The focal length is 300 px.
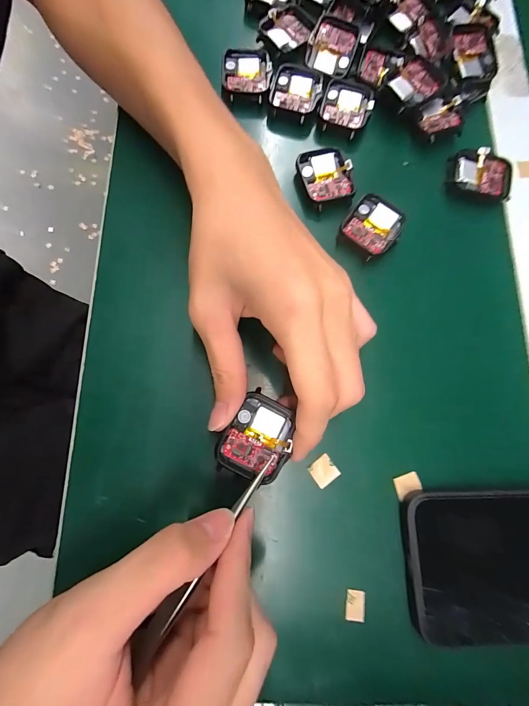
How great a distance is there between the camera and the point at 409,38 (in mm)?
237

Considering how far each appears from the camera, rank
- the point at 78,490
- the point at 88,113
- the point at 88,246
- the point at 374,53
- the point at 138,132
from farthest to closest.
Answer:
the point at 88,113 > the point at 88,246 > the point at 374,53 > the point at 138,132 > the point at 78,490

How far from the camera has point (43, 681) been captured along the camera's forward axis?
101 mm

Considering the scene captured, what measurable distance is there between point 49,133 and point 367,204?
1.436 meters

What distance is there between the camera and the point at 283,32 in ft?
0.794

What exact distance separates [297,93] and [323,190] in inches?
3.53

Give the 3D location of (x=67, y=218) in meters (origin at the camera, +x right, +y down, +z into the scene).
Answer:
(-0.663, -0.452, 1.005)

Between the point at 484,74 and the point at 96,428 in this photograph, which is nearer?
the point at 96,428

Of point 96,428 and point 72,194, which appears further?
point 72,194

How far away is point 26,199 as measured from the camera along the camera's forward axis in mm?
1015

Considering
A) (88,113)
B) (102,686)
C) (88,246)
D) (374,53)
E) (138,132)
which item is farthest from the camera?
(88,113)

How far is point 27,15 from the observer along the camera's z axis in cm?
111.3

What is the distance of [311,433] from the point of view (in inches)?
5.89

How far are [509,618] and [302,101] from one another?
0.361 m

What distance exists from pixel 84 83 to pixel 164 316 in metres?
1.456

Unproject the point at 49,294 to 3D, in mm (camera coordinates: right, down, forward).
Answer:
(-269, -74, 375)

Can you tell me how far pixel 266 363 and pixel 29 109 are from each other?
1.618 meters

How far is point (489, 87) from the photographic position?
0.239 meters

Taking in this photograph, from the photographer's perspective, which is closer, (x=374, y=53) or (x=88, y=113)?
(x=374, y=53)

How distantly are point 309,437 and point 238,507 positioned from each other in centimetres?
4.9

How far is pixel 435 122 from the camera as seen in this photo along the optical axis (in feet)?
0.759

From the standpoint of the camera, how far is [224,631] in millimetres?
112

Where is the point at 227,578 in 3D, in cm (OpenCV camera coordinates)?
(-1.6, 9.5, 12.6)
